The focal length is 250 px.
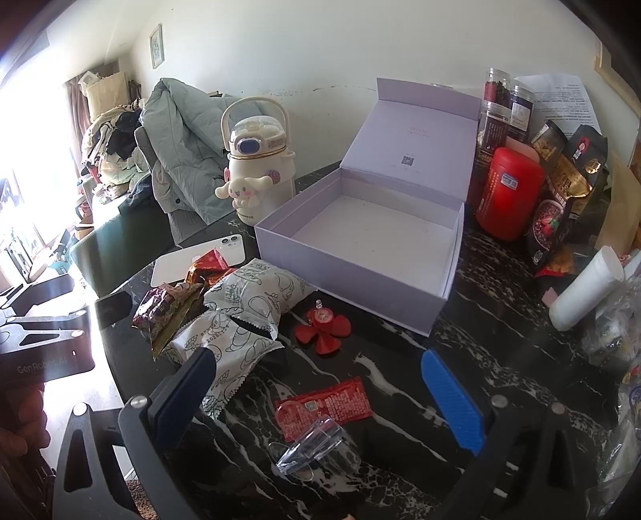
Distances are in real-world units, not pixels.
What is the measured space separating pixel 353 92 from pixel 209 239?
603mm

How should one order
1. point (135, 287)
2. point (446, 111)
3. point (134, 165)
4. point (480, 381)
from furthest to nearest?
1. point (134, 165)
2. point (446, 111)
3. point (135, 287)
4. point (480, 381)

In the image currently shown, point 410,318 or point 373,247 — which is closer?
point 410,318

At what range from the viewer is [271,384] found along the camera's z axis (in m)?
0.209

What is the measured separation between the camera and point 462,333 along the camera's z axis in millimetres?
237

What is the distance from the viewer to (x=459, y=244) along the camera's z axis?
25.2 cm

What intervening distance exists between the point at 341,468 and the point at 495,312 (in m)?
0.254

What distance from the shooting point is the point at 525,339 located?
21.8 centimetres

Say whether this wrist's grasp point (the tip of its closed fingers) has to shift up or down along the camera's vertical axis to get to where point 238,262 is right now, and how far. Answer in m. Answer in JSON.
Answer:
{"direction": "up", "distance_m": 0.056}

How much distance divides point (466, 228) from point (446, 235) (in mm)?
68

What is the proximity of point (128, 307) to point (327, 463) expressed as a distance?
192mm

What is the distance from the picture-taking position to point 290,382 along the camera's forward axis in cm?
21.1

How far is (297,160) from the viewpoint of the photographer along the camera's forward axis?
2.960 ft

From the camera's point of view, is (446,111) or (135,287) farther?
(446,111)

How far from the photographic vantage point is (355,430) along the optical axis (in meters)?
0.177

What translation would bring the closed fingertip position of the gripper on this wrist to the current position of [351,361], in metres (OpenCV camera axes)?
(0.030, 0.044, 0.095)

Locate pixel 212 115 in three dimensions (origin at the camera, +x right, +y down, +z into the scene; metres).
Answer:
(-0.375, -0.577, 0.680)

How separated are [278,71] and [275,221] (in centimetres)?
78.9

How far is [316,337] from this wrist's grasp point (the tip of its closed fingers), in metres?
0.118

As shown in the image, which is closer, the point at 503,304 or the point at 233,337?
the point at 233,337

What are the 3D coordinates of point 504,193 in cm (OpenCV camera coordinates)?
(30.5, -13.7, 30.0)

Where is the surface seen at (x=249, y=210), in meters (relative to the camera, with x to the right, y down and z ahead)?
(-0.100, -0.097, 0.338)

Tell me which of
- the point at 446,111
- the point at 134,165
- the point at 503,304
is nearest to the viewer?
the point at 503,304

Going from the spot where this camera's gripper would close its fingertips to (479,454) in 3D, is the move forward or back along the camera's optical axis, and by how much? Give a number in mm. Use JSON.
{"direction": "back", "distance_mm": 84}

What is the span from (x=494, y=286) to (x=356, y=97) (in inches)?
25.23

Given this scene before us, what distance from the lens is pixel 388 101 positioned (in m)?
0.428

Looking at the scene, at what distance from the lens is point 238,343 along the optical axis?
197mm
